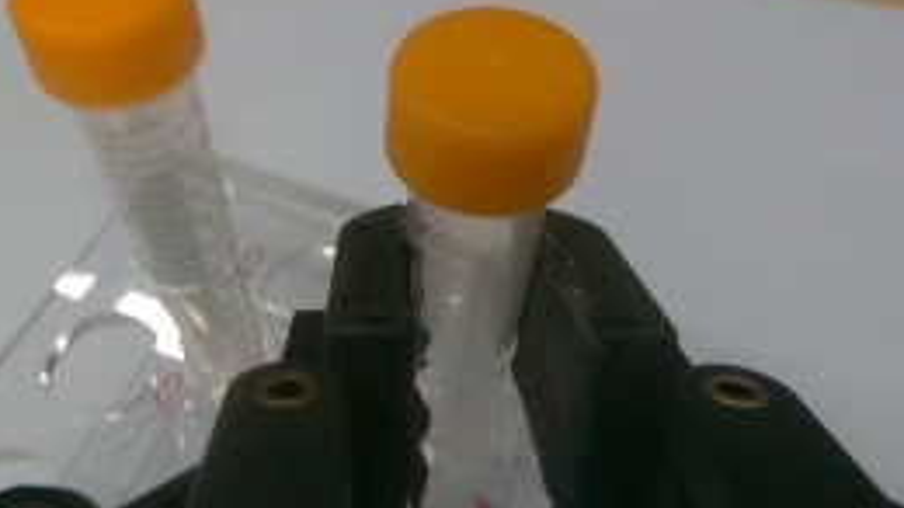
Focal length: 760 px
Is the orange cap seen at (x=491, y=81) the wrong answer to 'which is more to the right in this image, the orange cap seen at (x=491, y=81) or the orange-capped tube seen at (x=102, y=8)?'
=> No
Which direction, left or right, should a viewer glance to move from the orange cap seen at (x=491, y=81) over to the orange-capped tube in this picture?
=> Left
